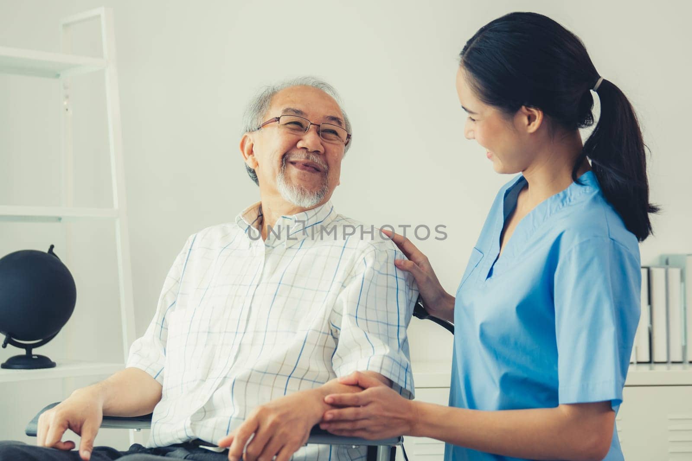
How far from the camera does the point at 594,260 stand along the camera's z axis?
1.10m

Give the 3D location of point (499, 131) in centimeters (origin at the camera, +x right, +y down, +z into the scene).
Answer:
(29, -19, 126)

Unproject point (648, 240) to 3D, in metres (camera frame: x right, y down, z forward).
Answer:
(1.16, 0.04, 2.54)

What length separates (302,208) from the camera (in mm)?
1662

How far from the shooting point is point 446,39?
2559mm

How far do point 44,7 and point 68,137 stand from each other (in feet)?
1.75

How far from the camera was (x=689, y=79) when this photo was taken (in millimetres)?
2559

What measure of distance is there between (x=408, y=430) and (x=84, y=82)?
6.27ft

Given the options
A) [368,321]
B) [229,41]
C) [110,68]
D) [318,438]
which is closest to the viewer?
[318,438]

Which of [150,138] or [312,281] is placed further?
[150,138]

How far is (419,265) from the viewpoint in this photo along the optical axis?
5.31 ft

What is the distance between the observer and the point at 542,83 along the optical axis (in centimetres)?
119

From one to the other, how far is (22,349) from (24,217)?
535 mm

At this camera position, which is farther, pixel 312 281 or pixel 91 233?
pixel 91 233

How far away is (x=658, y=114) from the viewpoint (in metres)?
2.55

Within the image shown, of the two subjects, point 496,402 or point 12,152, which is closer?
point 496,402

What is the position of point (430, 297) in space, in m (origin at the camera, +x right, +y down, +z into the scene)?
(0.20, 0.16, 1.58)

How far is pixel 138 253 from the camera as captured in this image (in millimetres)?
2475

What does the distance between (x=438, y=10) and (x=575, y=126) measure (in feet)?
4.85

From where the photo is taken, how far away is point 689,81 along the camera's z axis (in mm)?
2559

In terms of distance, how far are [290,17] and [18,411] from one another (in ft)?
5.77

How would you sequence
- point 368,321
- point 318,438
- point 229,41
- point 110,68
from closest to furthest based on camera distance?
point 318,438 < point 368,321 < point 110,68 < point 229,41

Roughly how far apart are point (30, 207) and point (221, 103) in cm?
83
